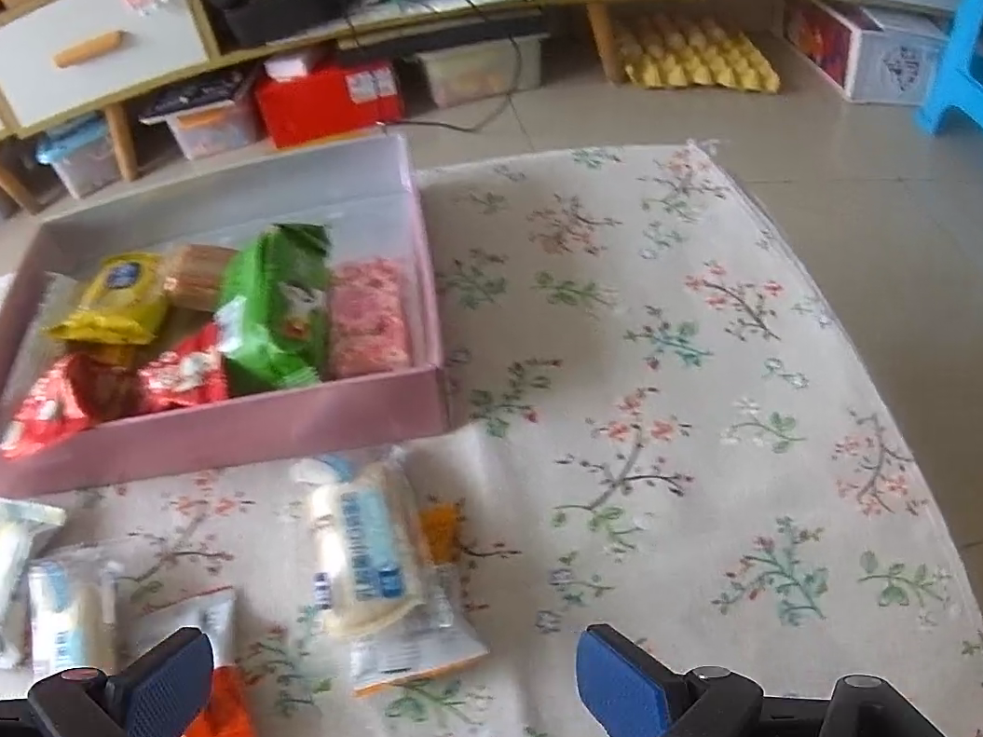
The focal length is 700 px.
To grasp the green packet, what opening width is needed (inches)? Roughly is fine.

2 inches

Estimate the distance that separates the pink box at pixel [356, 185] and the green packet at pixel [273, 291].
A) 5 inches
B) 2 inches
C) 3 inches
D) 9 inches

A)

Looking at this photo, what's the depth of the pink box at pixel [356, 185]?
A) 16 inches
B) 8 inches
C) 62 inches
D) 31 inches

A)

